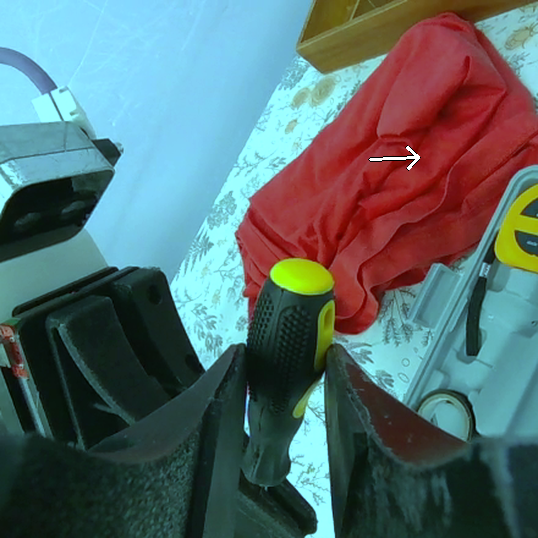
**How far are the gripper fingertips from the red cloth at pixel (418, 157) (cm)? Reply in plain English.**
Something like 28.1 centimeters.

